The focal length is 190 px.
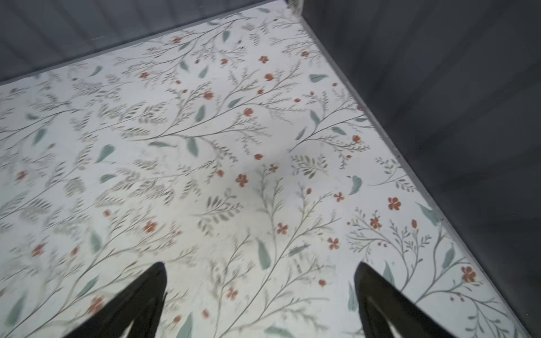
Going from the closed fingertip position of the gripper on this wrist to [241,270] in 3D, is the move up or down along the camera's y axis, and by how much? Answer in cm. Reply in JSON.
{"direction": "down", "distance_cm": 6.4}

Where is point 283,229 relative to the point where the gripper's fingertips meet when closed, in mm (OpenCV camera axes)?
(29, 24, 142)

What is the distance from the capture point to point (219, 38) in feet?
1.19

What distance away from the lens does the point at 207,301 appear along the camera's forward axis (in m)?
0.21

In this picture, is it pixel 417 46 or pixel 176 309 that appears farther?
pixel 417 46

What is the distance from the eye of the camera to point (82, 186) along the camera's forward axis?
0.868ft

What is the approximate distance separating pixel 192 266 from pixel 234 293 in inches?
2.24

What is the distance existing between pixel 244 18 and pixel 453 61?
1.123 ft

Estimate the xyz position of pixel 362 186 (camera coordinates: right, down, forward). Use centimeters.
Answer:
(13.5, 2.6, 25.1)

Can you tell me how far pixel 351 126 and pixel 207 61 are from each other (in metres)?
0.27

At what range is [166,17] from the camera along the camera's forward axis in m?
0.38

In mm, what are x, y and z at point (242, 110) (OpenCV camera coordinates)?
(-29, -82, 301)

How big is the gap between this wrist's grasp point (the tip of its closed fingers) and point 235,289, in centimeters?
14.7

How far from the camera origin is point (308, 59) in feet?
1.10

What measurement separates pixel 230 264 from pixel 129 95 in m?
0.30

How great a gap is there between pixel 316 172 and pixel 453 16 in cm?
21.0

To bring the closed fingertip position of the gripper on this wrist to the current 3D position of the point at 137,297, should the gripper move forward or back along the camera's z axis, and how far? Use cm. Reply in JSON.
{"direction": "back", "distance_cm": 2.4}

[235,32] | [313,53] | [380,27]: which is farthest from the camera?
[235,32]

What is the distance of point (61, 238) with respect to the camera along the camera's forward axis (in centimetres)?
24.1

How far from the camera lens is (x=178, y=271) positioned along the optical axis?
223mm

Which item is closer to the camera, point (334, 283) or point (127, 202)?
point (334, 283)

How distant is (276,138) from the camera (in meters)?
0.28

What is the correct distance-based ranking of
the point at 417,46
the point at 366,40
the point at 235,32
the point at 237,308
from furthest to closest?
1. the point at 235,32
2. the point at 366,40
3. the point at 417,46
4. the point at 237,308

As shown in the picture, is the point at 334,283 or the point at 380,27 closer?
the point at 334,283

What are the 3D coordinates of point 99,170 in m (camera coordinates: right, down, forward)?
(-0.232, 0.006, 0.273)

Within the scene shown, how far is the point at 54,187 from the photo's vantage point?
0.27 metres

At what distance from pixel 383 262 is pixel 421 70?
22.9cm
